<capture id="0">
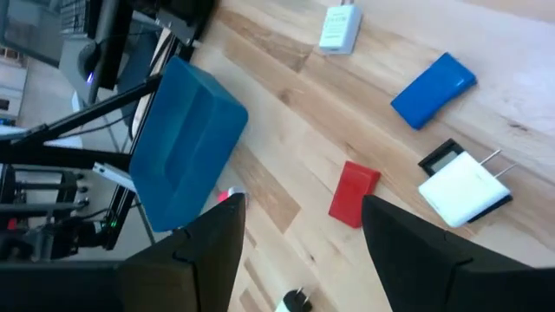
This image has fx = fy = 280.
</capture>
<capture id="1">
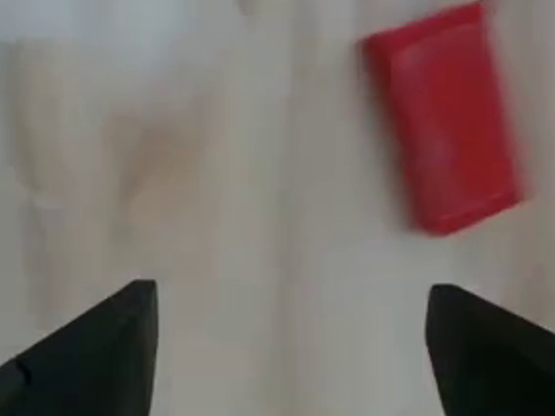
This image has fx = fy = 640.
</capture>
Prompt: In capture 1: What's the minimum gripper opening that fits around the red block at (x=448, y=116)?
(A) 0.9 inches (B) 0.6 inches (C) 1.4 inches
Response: (C)

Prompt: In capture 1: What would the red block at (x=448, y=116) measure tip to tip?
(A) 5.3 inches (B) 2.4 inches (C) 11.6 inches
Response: (B)

